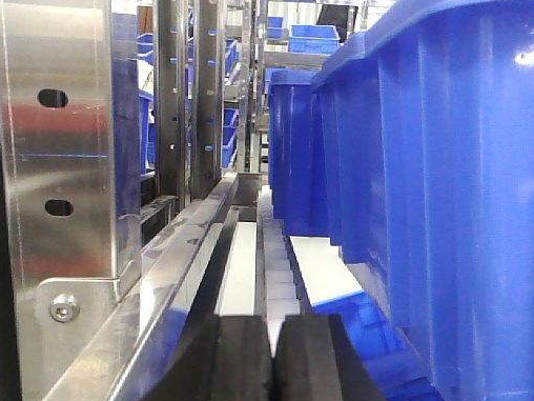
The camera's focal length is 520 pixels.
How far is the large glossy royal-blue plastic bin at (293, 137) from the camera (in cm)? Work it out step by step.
Real size ≈ 18.9 cm
Edge pixels: (289, 69), (301, 235)
Size in the image = √((301 − 289)² + (235 − 69)²) = 166 px
Distance from the camera = focal length × real size / size in the image = 520 × 18.9 / 166 = 59.2 cm
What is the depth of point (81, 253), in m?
0.249
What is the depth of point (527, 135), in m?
0.180
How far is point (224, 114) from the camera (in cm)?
105.1
